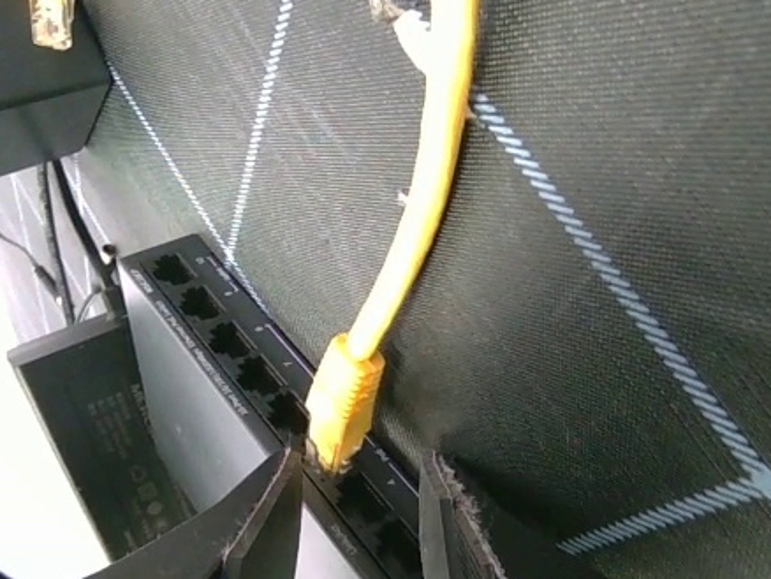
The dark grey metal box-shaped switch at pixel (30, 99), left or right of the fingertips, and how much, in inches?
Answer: 3.8 inches to the left
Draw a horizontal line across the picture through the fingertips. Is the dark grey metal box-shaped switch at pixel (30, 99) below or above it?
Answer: above
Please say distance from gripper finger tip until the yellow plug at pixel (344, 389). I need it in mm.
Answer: 18 millimeters
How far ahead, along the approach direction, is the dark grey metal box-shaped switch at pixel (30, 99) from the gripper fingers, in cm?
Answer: 10.7 centimeters
